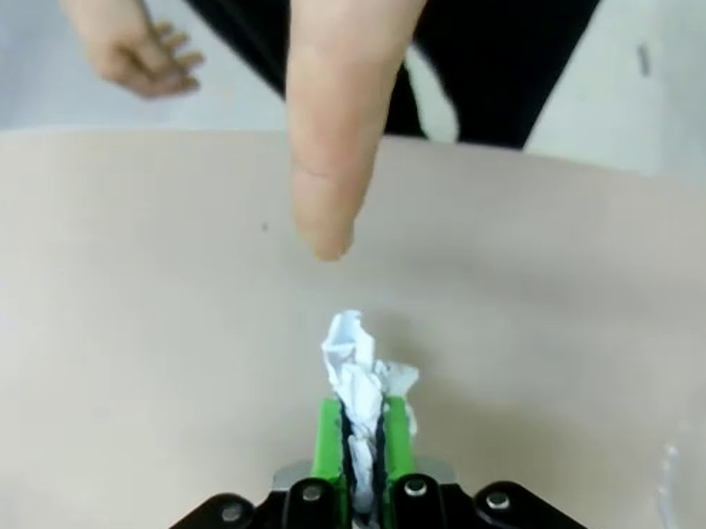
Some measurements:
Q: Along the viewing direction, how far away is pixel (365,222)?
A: approx. 222 mm
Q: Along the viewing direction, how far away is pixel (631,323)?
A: approx. 193 mm
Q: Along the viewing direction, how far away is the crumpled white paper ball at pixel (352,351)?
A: approx. 151 mm
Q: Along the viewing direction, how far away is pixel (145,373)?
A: approx. 232 mm
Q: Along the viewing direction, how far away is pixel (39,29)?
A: approx. 1525 mm
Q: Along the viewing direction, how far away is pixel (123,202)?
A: approx. 249 mm
